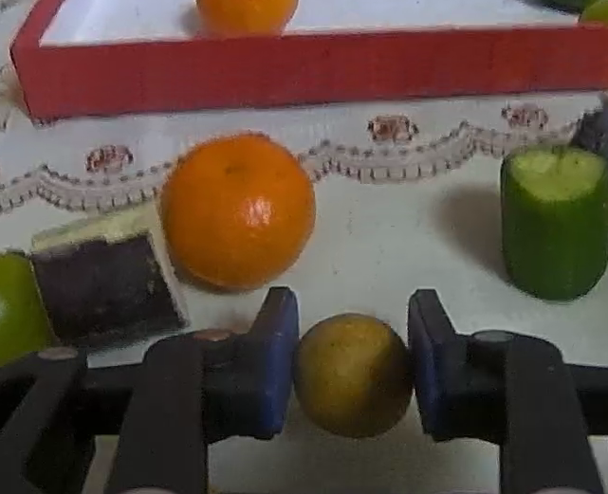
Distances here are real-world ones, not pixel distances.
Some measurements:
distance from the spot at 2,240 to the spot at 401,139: 14.1 centimeters
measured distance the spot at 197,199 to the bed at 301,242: not visible
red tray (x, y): 377,79
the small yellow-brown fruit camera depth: 12.7 centimeters
